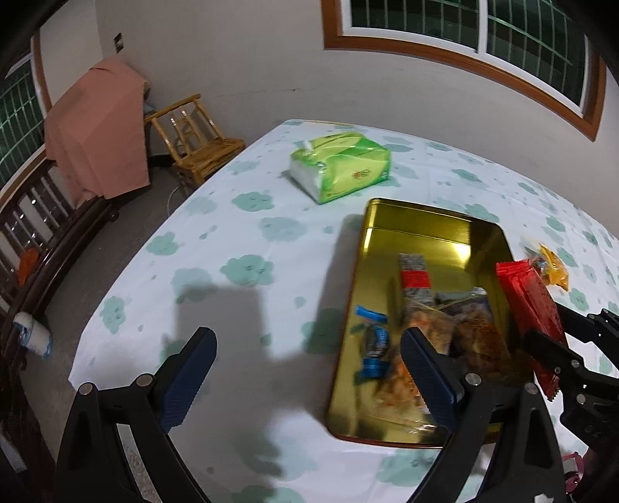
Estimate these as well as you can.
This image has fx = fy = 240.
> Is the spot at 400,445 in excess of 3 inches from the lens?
Yes.
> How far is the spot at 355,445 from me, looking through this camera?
About 14.8 centimetres.
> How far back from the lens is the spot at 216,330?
About 22.1 centimetres.
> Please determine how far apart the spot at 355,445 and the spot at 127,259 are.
About 156.7 centimetres.
